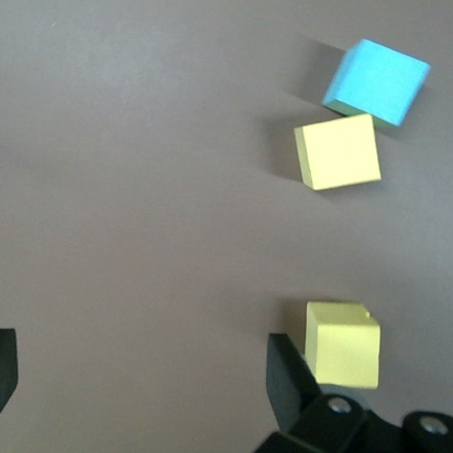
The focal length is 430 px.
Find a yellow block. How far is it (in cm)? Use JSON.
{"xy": [343, 334], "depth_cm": 41.1}
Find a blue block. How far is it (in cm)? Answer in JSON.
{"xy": [377, 81], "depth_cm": 37.9}
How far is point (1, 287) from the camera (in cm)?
52.2
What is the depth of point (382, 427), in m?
0.103
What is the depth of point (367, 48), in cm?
37.7
